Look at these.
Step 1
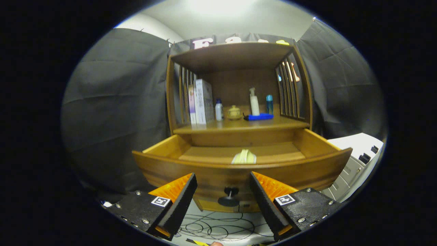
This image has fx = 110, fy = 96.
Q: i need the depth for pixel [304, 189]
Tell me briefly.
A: 6.4 cm, roughly.
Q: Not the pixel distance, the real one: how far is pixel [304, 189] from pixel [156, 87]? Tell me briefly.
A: Just about 120.5 cm.
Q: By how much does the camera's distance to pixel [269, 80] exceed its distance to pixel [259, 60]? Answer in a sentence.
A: Pixel [269, 80] is 14.3 cm farther back.
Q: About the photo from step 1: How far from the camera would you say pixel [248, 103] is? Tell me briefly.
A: Somewhere near 67.5 cm.
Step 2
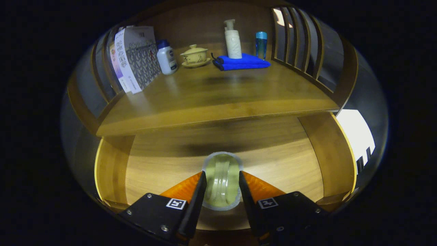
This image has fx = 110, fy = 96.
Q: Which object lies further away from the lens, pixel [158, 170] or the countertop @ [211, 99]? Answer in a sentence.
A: I think pixel [158, 170].
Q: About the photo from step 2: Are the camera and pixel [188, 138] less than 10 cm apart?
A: No
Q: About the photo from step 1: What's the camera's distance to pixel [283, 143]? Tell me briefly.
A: Maybe 44.0 cm.
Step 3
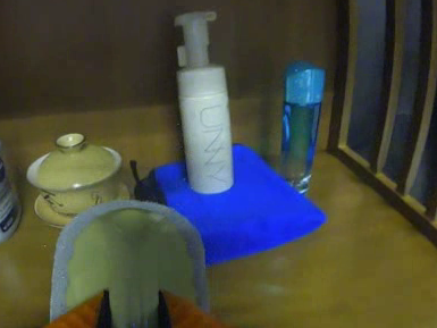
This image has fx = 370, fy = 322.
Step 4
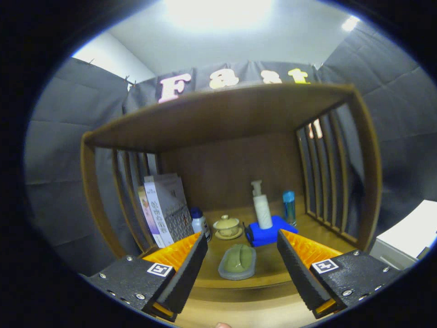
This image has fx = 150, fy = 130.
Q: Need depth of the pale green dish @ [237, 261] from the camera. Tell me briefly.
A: Looks like 23.7 cm.
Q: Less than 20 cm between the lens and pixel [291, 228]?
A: No
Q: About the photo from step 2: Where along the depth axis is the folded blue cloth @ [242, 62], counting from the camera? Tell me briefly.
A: 23.5 cm from the camera.
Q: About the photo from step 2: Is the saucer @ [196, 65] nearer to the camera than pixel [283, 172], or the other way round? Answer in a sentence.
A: Pixel [283, 172] sits closer.
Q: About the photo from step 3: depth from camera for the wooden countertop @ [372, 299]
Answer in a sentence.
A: The camera is 23.6 cm from the wooden countertop @ [372, 299].
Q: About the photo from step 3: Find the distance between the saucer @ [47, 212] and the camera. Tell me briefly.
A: 29.0 cm, roughly.
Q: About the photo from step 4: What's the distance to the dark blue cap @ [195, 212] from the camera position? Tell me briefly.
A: About 40.3 cm.
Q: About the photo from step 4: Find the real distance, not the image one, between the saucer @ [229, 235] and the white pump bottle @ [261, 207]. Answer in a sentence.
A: I'd say 13.9 cm.
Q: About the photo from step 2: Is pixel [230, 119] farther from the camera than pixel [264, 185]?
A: Yes
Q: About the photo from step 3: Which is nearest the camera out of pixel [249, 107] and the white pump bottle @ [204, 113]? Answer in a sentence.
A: The white pump bottle @ [204, 113] is closer to the camera.
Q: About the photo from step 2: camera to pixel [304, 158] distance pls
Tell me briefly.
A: Maybe 20.0 cm.
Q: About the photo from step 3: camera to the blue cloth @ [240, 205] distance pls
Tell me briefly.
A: Maybe 31.2 cm.
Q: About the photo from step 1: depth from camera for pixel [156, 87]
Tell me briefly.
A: 89.5 cm or so.
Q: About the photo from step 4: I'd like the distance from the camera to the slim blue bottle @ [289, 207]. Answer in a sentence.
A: The slim blue bottle @ [289, 207] sits about 39.0 cm away.
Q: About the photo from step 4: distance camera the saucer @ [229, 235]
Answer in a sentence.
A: Its depth is about 39.3 cm.
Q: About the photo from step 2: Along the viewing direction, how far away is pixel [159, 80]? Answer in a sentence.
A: It's about 24.2 cm away.
